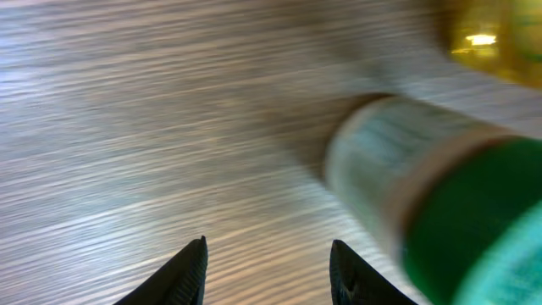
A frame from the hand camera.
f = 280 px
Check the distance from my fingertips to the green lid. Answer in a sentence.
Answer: I'd put it at 61 mm.
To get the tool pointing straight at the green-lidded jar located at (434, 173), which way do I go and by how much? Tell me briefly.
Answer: Just 54 mm to the right and 28 mm up.
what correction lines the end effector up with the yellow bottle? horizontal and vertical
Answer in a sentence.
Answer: Shift it 107 mm to the right and 72 mm up.
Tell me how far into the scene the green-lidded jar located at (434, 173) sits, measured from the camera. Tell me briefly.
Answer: 89 mm.
